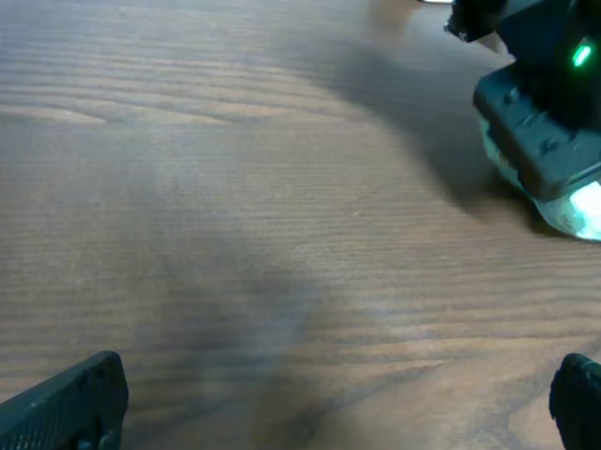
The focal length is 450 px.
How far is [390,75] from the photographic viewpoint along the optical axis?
0.356 metres

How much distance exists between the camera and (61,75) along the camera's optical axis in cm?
30.2

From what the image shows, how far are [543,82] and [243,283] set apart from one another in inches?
6.85

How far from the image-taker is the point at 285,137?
0.975 feet

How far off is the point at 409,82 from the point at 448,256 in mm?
165

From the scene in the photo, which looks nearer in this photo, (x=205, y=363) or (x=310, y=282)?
(x=205, y=363)

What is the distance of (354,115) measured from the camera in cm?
32.1

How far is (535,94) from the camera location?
20.2cm

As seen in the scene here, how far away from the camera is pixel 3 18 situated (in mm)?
328

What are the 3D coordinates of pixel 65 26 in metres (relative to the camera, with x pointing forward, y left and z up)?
(0.332, 0.168, 0.142)

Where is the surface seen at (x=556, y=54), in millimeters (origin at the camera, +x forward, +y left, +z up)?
(188, -113, 76)

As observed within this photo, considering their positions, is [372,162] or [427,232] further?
[372,162]

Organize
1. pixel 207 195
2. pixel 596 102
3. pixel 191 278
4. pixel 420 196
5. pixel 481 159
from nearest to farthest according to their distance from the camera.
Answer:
pixel 596 102 < pixel 191 278 < pixel 207 195 < pixel 420 196 < pixel 481 159

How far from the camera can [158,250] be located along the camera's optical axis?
0.773ft

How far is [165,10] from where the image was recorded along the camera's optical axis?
1.190ft

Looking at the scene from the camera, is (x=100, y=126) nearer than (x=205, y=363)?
No

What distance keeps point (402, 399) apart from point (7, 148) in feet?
0.822

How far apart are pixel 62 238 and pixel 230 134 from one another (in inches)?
4.49

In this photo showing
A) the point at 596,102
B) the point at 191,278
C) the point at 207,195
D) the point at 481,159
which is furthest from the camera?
the point at 481,159

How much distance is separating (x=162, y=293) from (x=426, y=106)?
9.26 inches

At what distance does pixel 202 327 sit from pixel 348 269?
0.082 m

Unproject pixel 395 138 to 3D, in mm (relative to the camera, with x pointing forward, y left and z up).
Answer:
(312, -68, 61)

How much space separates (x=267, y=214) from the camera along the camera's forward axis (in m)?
0.259
